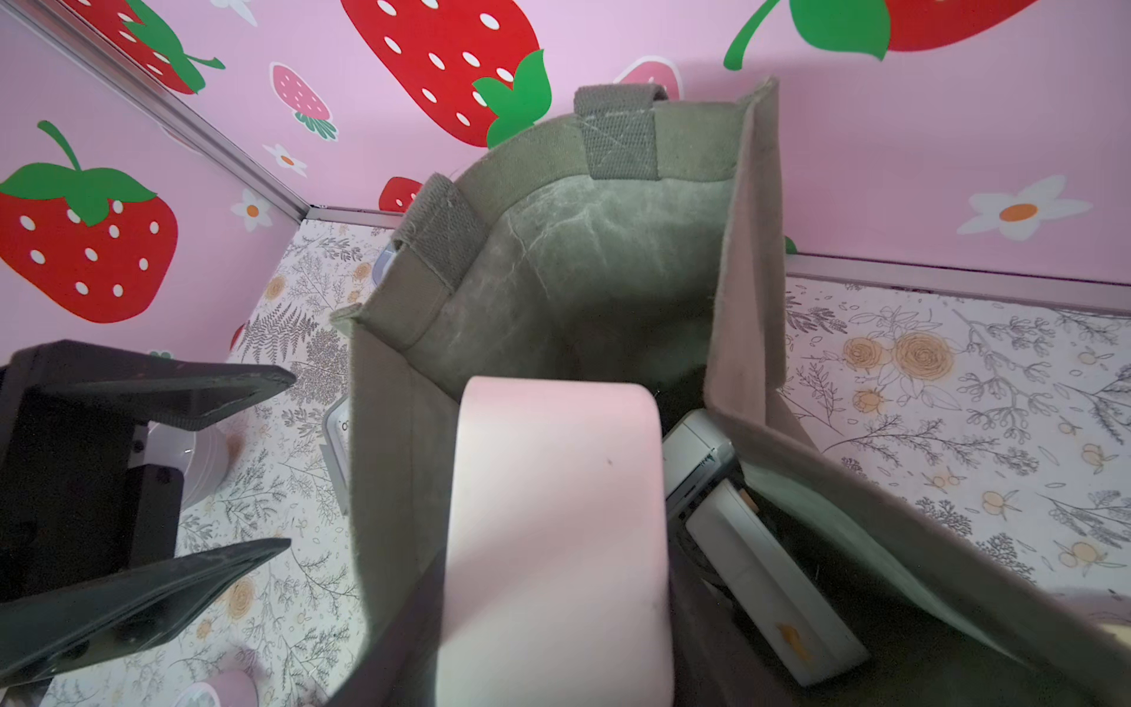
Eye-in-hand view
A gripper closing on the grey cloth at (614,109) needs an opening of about three centimetres.
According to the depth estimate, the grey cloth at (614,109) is fifteen centimetres from the camera.
